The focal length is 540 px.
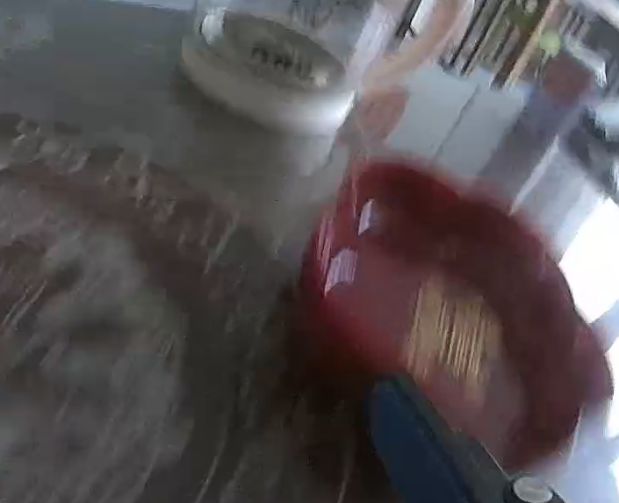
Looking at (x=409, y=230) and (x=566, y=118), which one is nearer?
(x=409, y=230)

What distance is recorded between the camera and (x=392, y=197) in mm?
292

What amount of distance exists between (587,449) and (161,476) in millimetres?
253

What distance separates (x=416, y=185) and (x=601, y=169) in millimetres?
683

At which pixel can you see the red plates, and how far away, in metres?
(457, 313), 0.275 metres

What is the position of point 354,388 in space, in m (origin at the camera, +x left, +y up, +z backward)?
(-0.021, -0.058, -0.229)

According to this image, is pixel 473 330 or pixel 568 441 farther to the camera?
pixel 473 330

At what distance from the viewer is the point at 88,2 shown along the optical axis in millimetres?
407

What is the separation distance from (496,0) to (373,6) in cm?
191.2

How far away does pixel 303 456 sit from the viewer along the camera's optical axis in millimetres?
207

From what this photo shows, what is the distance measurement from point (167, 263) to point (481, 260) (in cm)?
18.1

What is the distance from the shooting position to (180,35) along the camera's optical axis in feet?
1.37

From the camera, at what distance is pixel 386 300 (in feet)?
0.85

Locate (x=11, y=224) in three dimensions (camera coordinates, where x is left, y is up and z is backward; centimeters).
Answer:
(13.4, 1.2, -21.9)

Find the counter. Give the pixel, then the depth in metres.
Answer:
[79,375], 0.187 metres

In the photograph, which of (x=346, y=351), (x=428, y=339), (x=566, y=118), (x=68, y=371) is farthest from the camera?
(x=566, y=118)

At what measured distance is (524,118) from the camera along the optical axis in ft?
1.99

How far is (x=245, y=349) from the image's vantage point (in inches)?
9.09

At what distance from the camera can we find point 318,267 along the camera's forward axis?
21.0 centimetres
